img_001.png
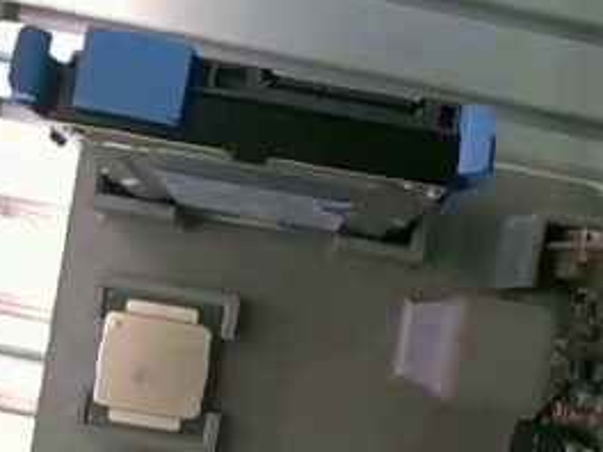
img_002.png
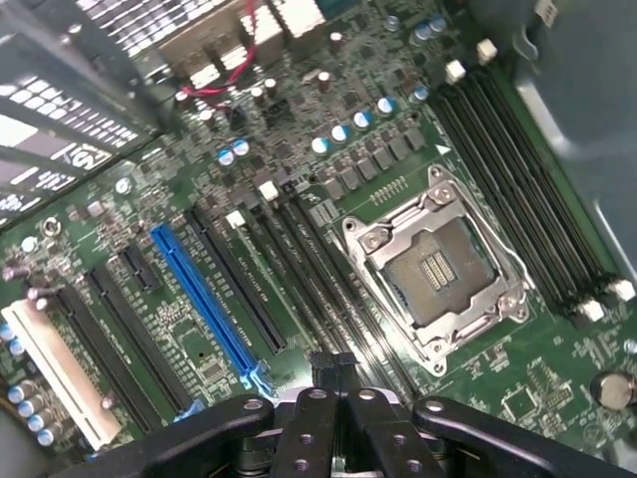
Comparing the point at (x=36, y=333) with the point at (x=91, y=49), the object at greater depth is the point at (x=36, y=333).
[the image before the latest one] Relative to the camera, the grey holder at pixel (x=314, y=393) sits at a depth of thirty-six centimetres.
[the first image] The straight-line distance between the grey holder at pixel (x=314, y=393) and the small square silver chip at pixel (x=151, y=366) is seven centimetres.
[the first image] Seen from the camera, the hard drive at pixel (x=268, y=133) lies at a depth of twenty-three centimetres.
